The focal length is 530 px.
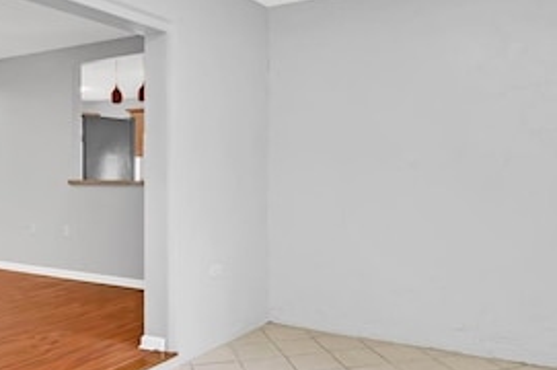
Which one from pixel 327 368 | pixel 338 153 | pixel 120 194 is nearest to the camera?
pixel 327 368

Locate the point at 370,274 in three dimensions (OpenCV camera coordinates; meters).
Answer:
(0.67, 0.64, 3.85)

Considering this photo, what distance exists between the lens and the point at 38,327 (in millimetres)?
3936

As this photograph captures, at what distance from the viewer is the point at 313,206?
404 cm

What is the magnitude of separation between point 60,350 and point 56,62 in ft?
11.3

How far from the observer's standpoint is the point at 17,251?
612 cm

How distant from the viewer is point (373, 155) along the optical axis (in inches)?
149

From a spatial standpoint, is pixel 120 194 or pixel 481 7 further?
pixel 120 194

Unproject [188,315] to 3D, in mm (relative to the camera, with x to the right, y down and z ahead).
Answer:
(-575, 826, 3431)

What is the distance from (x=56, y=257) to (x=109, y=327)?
2.25 meters

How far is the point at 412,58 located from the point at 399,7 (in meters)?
0.38

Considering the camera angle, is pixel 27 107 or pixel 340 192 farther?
pixel 27 107

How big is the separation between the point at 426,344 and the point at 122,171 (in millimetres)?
7730

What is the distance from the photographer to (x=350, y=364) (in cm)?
338

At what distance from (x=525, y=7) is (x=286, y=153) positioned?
1905 mm

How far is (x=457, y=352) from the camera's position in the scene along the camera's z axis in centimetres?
355

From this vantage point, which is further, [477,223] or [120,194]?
[120,194]

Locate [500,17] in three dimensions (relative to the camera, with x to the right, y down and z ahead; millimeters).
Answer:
(1408, -1067, 3333)

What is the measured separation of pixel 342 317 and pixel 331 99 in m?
1.61

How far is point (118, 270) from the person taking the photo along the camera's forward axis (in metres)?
5.43

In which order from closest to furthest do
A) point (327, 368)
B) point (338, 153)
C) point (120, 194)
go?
1. point (327, 368)
2. point (338, 153)
3. point (120, 194)

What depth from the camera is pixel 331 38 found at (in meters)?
3.92

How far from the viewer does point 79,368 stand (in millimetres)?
3104
